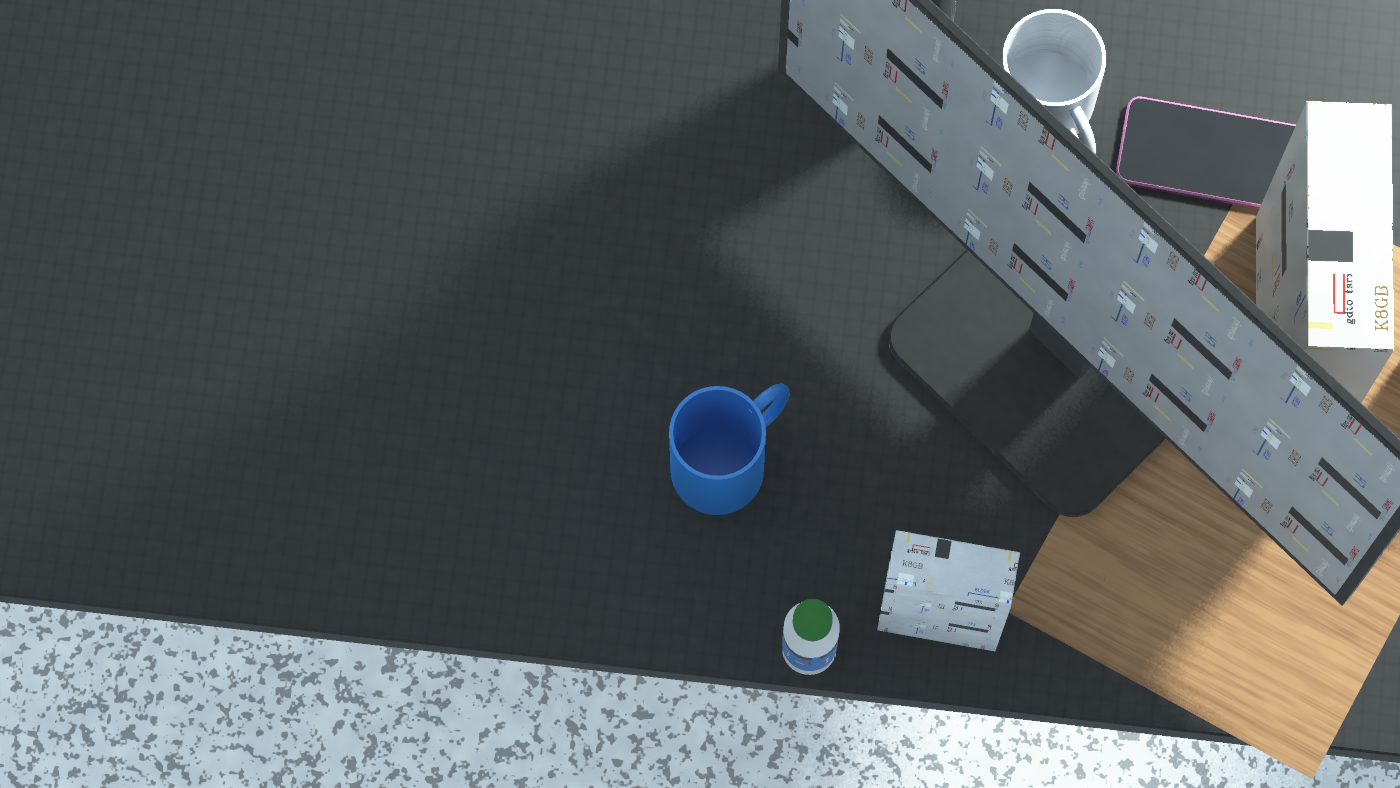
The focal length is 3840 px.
what is distance of the monitor near [1086, 301] to the camera
Use m.
The camera is separated from the monitor near [1086, 301] by 2.84m.
Work out how far the box near [1332, 240] is from the camera's viewpoint. Use m.
Looking through the camera, the box near [1332, 240] is about 2.80m away.
How far off is the phone near [1200, 151] from whoever took this picture? Use m.
Seen from the camera, the phone near [1200, 151] lies at a depth of 3.10m.
In this picture, how far from the camera is point [1321, 458]? Use m.
Relative to the camera, point [1321, 458] sits at a depth of 2.68m.
